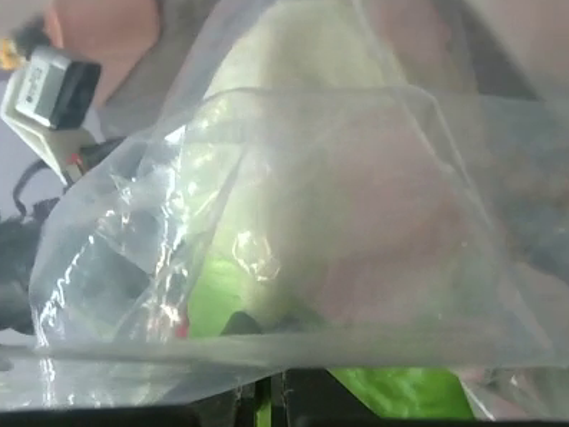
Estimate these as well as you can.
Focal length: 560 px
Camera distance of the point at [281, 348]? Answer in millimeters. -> It's about 112mm away.
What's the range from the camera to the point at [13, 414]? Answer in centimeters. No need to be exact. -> That's 3cm.
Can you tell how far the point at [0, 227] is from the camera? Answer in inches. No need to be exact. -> It's roughly 13in from the lens.
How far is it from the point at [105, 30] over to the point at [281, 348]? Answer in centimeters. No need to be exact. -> That's roughly 39cm.
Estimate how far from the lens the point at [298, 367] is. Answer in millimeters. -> Around 101mm.
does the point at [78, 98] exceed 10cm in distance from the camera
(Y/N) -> Y
